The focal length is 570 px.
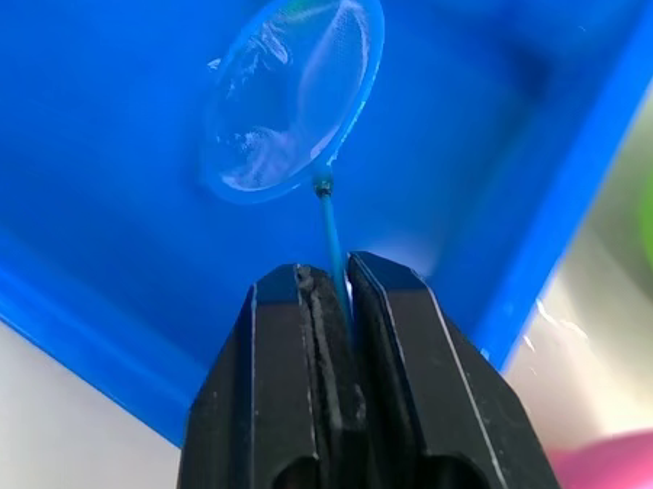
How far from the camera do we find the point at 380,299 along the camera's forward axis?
0.073m

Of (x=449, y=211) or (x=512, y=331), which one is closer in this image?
(x=512, y=331)

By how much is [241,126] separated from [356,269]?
0.105 meters

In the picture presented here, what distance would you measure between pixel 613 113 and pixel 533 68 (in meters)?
0.061

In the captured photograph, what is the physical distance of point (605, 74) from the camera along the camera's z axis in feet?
0.532

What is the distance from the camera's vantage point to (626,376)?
0.656 ft

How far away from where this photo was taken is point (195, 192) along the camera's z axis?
182 mm

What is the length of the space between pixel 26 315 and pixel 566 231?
0.124 m

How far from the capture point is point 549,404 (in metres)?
0.194

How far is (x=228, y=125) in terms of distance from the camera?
17.8 cm

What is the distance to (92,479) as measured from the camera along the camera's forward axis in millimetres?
158

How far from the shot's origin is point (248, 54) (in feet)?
0.587

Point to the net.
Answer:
(290, 90)

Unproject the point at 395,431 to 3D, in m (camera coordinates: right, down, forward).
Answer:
(0.007, 0.020, 0.061)

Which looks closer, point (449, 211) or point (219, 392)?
point (219, 392)

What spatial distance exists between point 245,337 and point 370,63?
10.2 cm

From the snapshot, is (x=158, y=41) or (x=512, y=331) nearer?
(x=512, y=331)

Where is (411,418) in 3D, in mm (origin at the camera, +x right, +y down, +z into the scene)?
(9, 18, 59)
